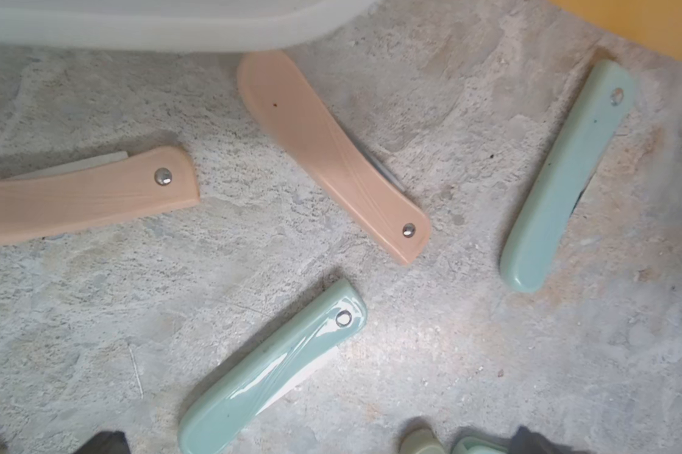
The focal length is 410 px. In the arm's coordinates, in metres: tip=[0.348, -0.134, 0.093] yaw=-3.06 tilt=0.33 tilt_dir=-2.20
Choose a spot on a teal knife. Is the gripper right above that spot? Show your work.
Teal knife: pixel (330, 320)
Where the gripper would land: (279, 296)
Gap right in the picture ≈ 0.020 m
Gap up in the picture ≈ -0.008 m
Picture right, in the arm's axes = (cos(yaw), sin(yaw)) = (cos(-3.06), sin(-3.06)) = (-0.997, -0.082)
Picture up, in the arm's axes = (-sin(yaw), cos(yaw)) = (0.082, -0.997)
Move = gap right × picture right + gap up × picture up = 0.020 × (-0.997, -0.082) + (-0.008) × (0.082, -0.997) = (-0.021, 0.006) m
Target = tip + move = (0.348, -0.134) + (-0.021, 0.006) = (0.327, -0.128) m
Length of the move = √((-0.021)² + 0.006²) = 0.022 m
Lined up (within 0.02 m)? 0.022 ≥ 0.02, so no
